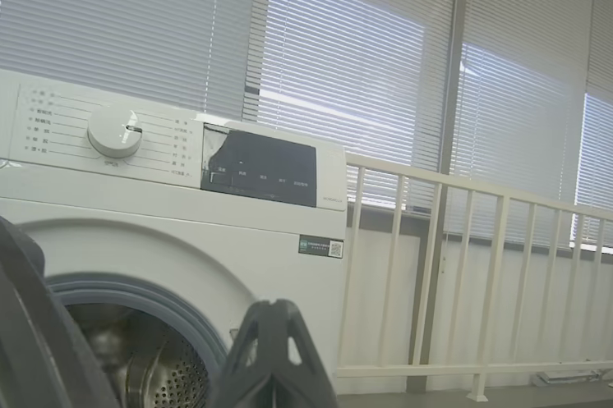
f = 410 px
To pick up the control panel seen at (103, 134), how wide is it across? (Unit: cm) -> 8.4cm
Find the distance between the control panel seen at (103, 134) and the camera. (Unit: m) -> 0.408m
